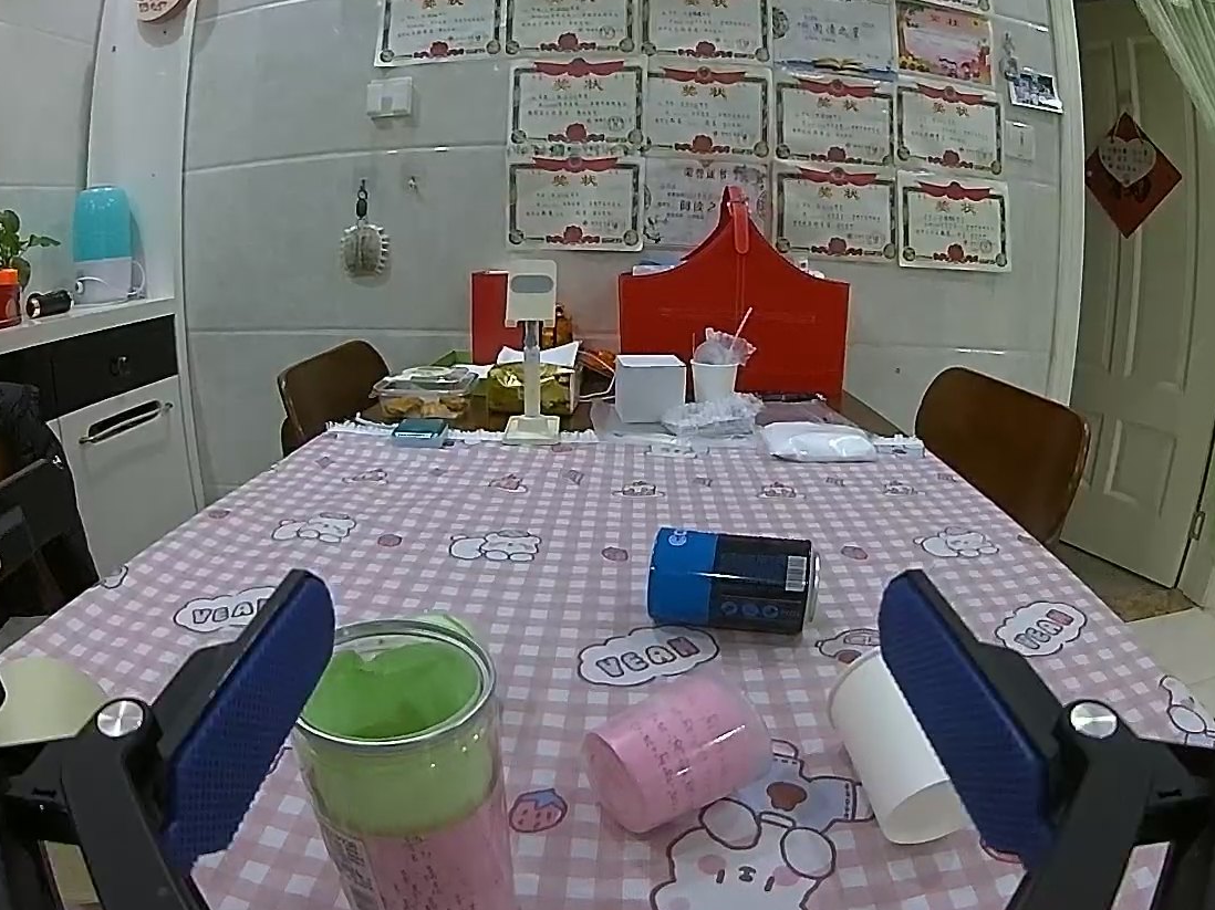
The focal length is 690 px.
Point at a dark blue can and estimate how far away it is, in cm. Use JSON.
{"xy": [731, 583], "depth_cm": 42.6}
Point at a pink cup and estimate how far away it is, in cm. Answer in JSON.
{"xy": [679, 754], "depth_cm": 26.3}
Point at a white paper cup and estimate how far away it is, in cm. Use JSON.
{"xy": [895, 760], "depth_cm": 25.1}
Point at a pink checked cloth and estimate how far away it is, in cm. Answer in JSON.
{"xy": [563, 505], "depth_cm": 68.1}
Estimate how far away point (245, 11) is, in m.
1.29
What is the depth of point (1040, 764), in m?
0.06
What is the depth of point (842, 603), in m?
0.48
